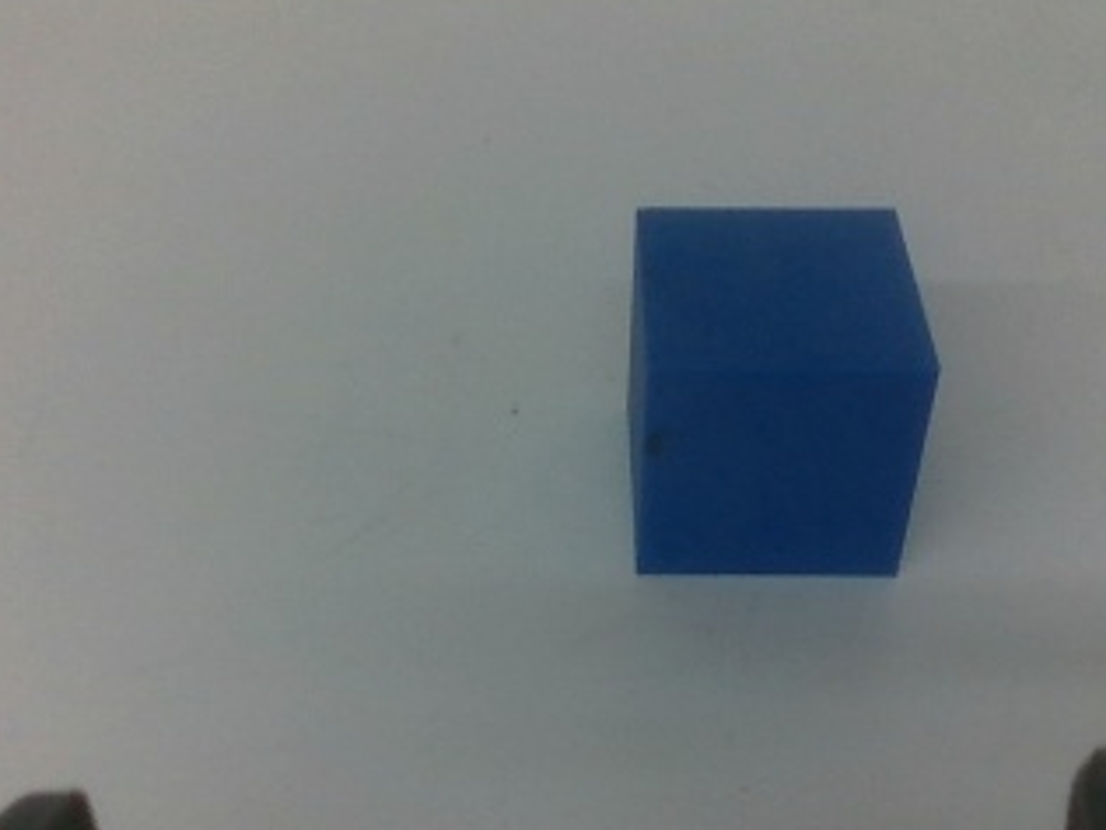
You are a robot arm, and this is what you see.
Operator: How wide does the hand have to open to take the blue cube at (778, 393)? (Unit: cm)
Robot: I'd say 5.0cm.
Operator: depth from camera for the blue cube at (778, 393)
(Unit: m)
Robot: The blue cube at (778, 393) sits about 0.259m away.
